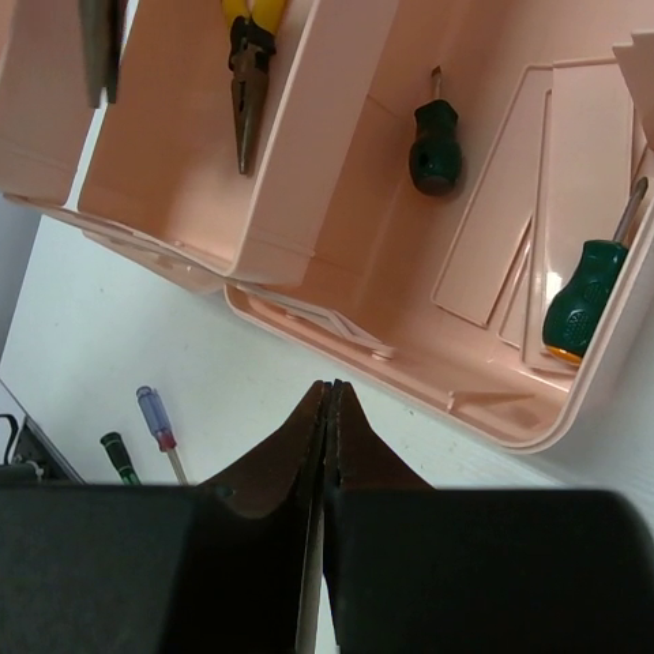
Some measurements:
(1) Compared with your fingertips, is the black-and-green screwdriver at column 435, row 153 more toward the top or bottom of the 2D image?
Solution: The black-and-green screwdriver at column 435, row 153 is closer to the top edge than the fingertips.
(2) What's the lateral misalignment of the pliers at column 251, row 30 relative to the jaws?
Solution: 5.2 cm to the left, more or less.
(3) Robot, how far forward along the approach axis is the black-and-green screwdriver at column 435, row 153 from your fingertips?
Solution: Estimated 21.7 cm.
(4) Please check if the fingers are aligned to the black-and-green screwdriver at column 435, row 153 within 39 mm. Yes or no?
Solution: No.
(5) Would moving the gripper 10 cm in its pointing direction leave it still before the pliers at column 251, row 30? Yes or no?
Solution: Yes.
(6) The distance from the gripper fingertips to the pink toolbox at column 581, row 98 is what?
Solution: My estimate: 23.8 cm.
